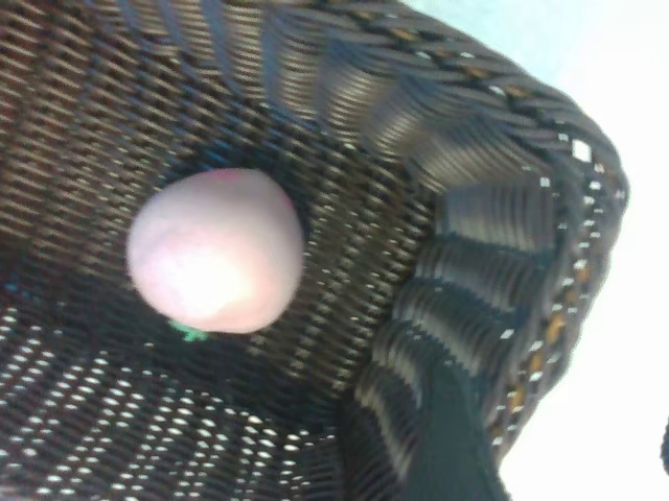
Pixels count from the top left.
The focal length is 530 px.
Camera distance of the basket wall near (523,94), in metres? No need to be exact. It's roughly 0.16 m from the lens.
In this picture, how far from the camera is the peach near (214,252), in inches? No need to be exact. Its depth is about 7 in.
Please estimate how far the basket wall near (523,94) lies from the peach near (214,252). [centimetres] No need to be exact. The distance is about 11 cm.
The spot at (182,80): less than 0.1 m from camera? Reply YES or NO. NO
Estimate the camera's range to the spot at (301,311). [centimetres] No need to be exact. Roughly 24 cm.
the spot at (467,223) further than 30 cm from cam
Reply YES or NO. NO
